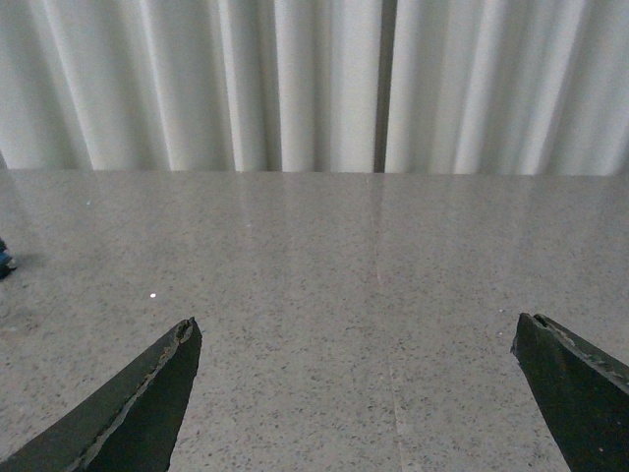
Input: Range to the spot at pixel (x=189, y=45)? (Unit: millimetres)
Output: 603
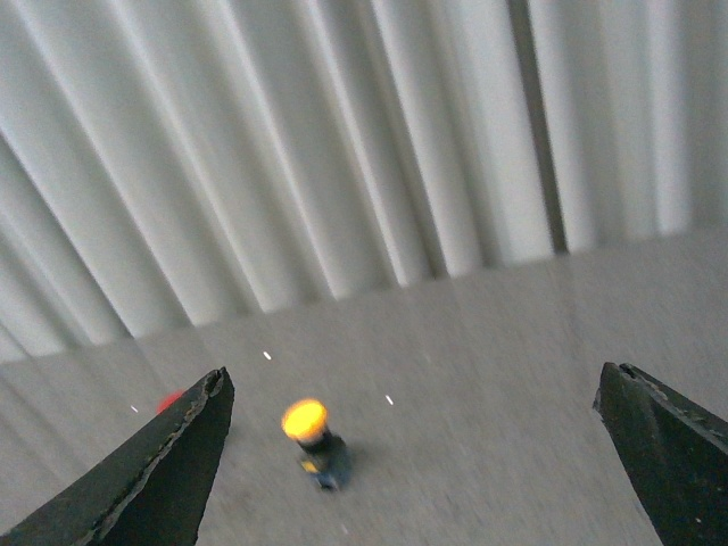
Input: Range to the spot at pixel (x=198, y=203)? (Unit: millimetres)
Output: 756
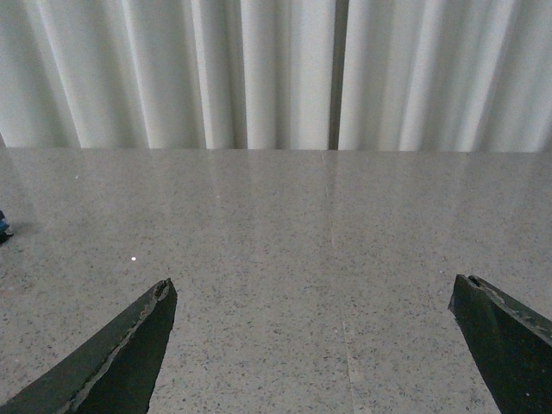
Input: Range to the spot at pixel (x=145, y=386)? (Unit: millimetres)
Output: 82
